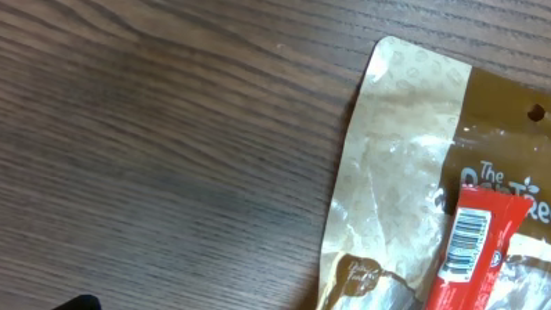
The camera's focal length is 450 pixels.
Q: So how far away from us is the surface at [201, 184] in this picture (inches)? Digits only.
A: 8.5
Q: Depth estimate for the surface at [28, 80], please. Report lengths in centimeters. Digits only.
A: 20.6
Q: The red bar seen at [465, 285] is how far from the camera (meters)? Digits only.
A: 0.183
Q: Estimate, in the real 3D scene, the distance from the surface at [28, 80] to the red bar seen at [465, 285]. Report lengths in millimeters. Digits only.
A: 206
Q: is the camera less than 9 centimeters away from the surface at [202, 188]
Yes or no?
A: no
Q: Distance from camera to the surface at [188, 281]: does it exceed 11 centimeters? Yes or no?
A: yes
